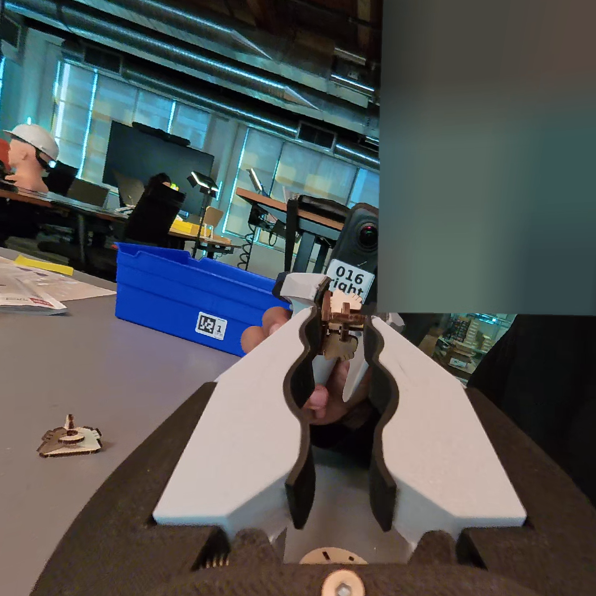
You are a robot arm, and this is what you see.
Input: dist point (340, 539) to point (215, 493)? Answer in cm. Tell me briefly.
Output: Measured in 3D, the distance from point (340, 539) to point (215, 493) is 19.6cm.
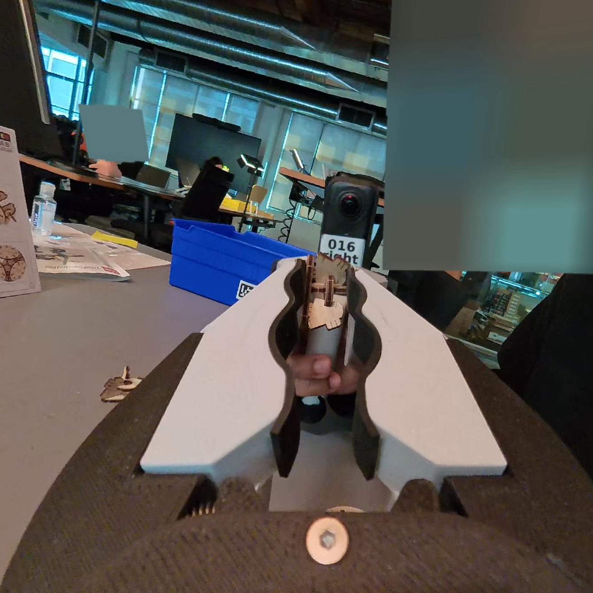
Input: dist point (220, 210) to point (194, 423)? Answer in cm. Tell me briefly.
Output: Measured in 3D, the distance from point (220, 210) to point (194, 423) is 383.1cm.
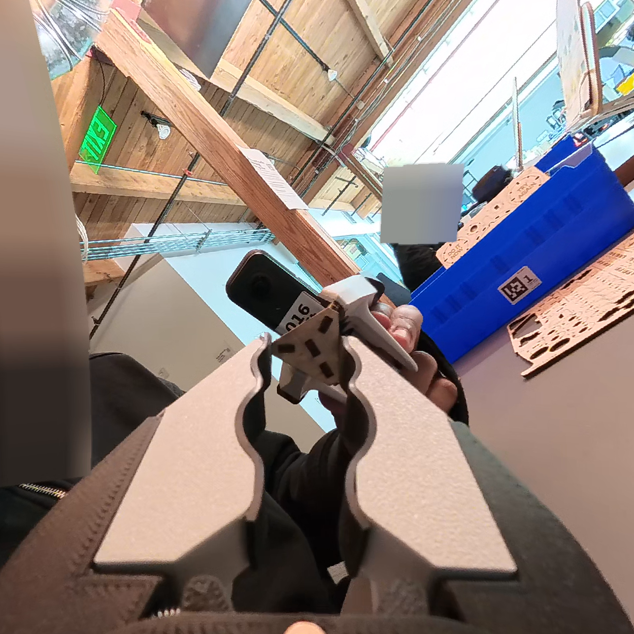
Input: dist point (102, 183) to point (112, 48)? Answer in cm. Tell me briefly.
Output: Measured in 3D, the distance from point (102, 183) to point (112, 48) is 143.0cm.
